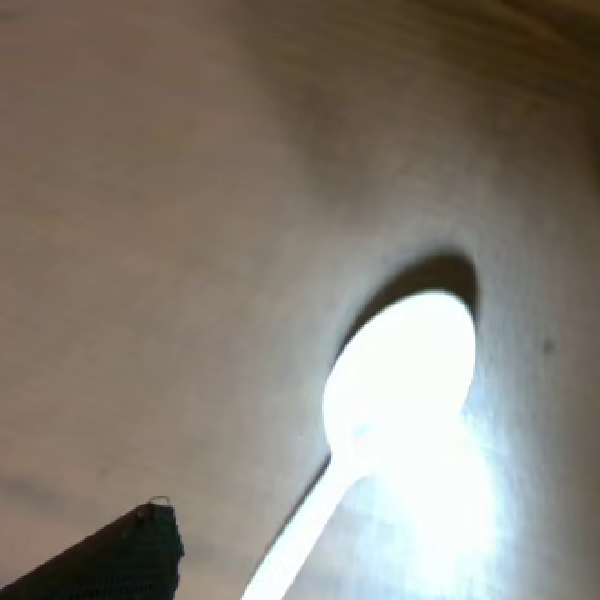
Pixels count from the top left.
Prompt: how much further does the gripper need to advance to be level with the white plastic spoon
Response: 7.5 cm.

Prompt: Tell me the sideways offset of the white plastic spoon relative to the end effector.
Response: Right: 0.5 cm.

